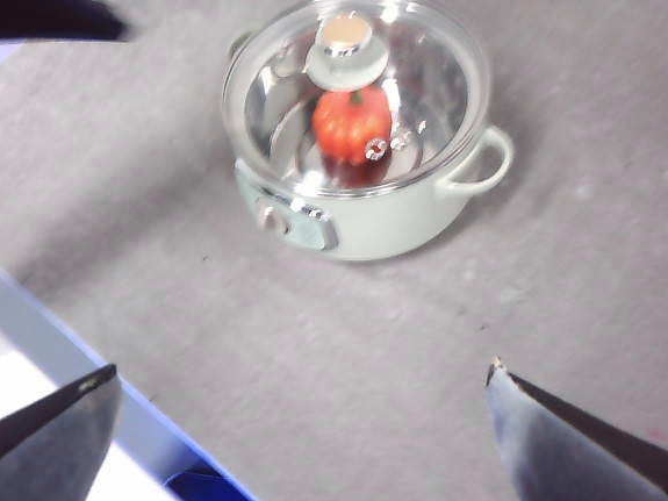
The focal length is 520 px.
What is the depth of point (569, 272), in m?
0.511
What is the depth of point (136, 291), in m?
0.570
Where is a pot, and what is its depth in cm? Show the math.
Location: (389, 220)
Edge pixels: (234, 164), (491, 86)
Size in pixels = √((491 - 234)² + (164 - 86)²) = 269 px
Real size ≈ 23.6 cm
Depth = focal length × real size / size in pixels = 520 × 23.6 / 269 = 45.6 cm
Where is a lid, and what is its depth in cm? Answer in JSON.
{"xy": [419, 71], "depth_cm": 53.2}
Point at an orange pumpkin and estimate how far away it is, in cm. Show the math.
Location: (352, 127)
Edge pixels: (313, 132), (390, 121)
Size in pixels = √((390 - 313)² + (132 - 121)²) = 78 px
Real size ≈ 7.8 cm
Depth = focal length × real size / size in pixels = 520 × 7.8 / 78 = 52.0 cm
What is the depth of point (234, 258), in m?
0.571
